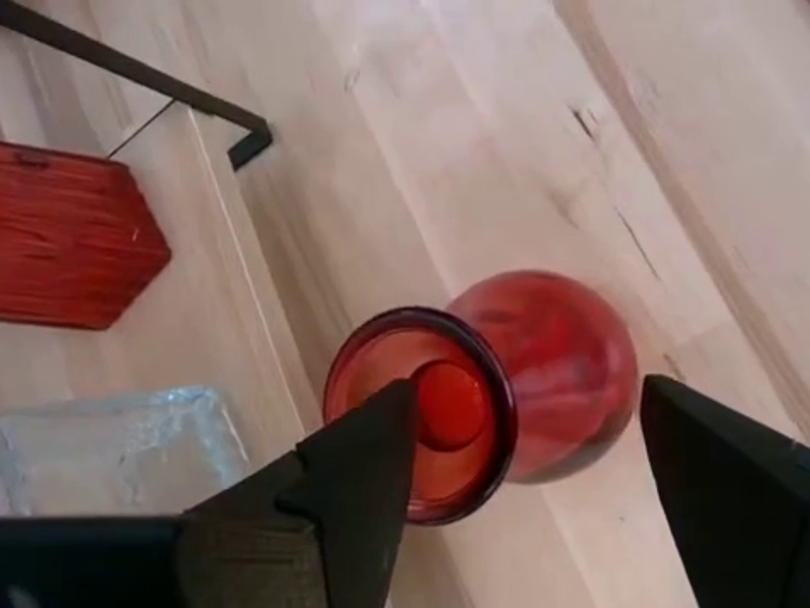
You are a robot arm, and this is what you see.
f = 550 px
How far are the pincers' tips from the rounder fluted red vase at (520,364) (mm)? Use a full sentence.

The rounder fluted red vase at (520,364) is located 24mm from the end effector's fingertips.

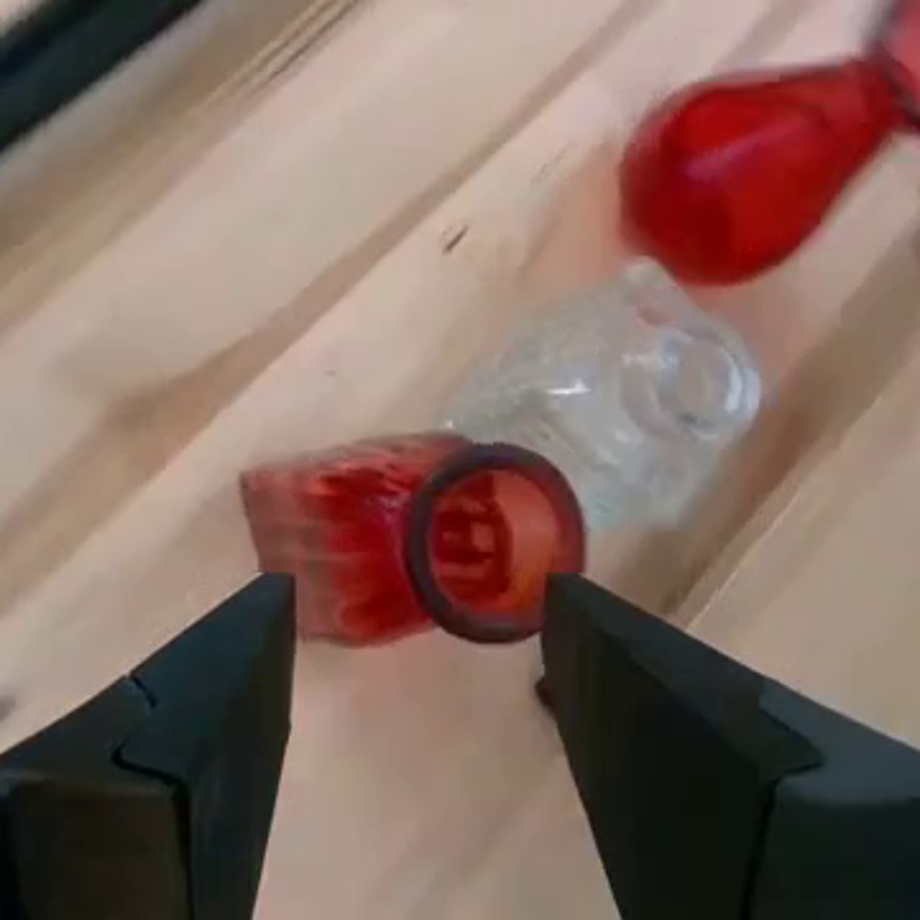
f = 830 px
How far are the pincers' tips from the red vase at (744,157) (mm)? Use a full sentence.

The red vase at (744,157) is located 206mm from the end effector's fingertips.

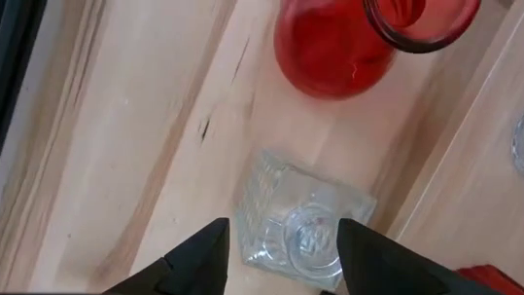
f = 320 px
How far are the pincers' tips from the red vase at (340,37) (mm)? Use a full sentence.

The red vase at (340,37) is located 92mm from the end effector's fingertips.

